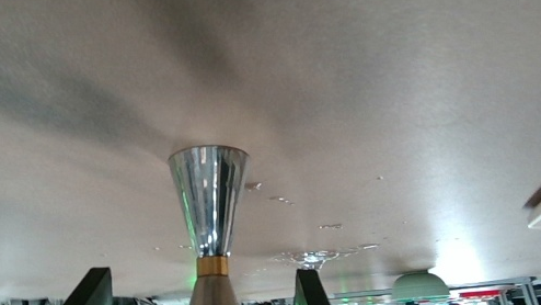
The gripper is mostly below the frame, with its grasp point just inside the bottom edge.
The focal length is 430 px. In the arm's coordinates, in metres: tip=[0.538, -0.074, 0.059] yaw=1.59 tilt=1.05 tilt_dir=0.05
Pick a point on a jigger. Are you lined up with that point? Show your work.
Jigger: at (209, 204)
Going straight down, the gripper lands at: (194, 143)
Gap right in the image ≈ 0.005 m
Gap up in the image ≈ -0.014 m
Image right, in the arm's axes = (cos(yaw), sin(yaw)) = (cos(1.59), sin(1.59)) = (-0.019, 1.000)
Image up, in the arm's axes = (-sin(yaw), cos(yaw)) = (-1.000, -0.019)
Move = gap right × image right + gap up × image up = 0.005 × (-0.019, 1.000) + (-0.014) × (-1.000, -0.019) = (0.014, 0.005) m
Goal = tip + move = (0.538, -0.074) + (0.014, 0.005) = (0.552, -0.069) m
Distance to move = √(0.014² + 0.005²) = 0.015 m
Lined up (within 0.02 m)? 0.015 < 0.02, so yes
